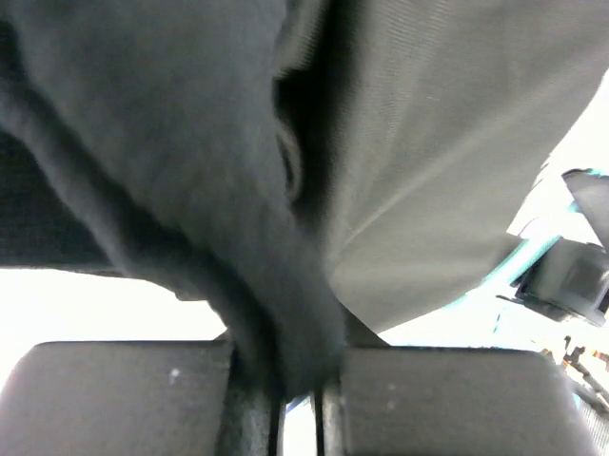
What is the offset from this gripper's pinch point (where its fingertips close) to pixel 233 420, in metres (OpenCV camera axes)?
(-0.005, 0.003, -0.109)

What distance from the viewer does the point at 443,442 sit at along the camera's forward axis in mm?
30

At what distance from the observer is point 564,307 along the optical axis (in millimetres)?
370

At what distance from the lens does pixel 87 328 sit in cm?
14.3

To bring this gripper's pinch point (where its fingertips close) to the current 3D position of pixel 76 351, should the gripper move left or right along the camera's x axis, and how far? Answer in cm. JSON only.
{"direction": "left", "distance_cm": 1.8}

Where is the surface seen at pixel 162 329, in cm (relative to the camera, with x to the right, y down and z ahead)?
(-6.5, 4.5, 16.8)

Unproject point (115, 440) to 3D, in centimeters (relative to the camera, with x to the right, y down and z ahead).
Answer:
(-1.5, 1.7, 2.9)

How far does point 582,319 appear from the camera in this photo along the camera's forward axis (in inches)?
14.57

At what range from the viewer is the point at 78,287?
135 millimetres

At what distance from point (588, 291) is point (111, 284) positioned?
42.1cm

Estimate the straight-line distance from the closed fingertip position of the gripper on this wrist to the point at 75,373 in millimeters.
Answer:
118

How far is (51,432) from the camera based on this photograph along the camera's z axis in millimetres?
30

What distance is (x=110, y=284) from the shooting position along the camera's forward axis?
0.468 ft

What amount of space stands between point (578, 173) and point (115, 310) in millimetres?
279

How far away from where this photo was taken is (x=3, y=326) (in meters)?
0.12

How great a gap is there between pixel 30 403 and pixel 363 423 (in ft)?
0.09

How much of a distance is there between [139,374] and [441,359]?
27mm

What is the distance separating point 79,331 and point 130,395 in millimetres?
133

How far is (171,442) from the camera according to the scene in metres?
0.03

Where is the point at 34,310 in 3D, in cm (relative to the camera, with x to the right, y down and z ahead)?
(-9.3, 2.8, 12.7)

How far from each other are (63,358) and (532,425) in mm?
41
